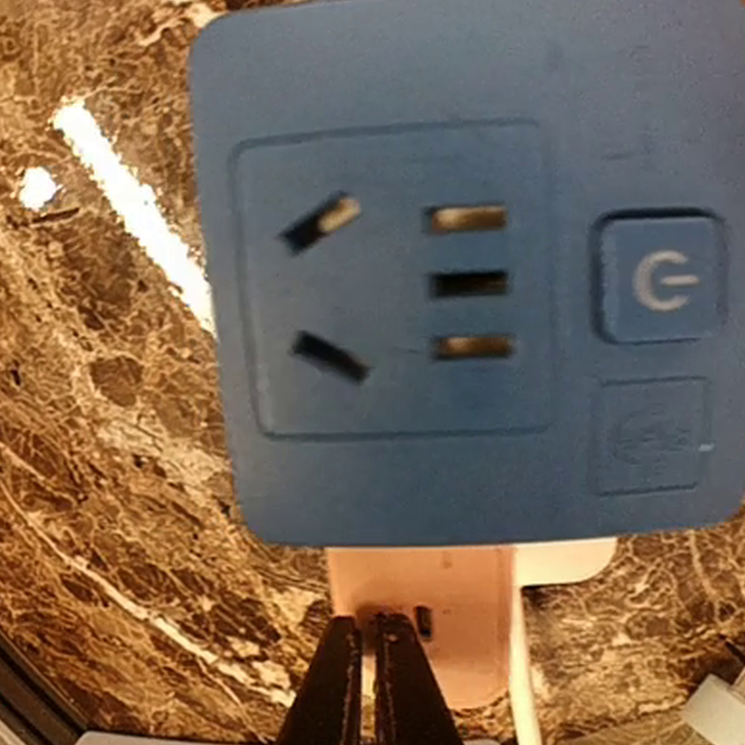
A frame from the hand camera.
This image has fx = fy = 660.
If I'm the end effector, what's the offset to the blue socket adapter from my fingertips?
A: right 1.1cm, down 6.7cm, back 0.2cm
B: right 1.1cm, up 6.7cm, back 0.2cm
B
